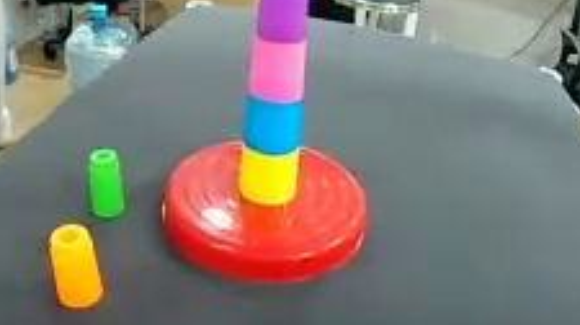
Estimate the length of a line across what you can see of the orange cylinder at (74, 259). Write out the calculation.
Actual size: about 6.1 cm
Edge pixels: (67, 224), (84, 308)
Apparent size = sqrt((84 - 67)^2 + (308 - 224)^2) = 86 px
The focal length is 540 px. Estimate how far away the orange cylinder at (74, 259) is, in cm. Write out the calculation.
Depth = focal length * actual size / apparent size = 540 * 6.1 / 86 = 38.3 cm
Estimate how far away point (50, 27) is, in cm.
281.5
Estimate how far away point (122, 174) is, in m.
0.525
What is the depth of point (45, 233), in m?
0.449
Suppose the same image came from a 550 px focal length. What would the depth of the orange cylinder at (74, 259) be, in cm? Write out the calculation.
Depth = focal length * actual size / apparent size = 550 * 6.1 / 86 = 39.0 cm
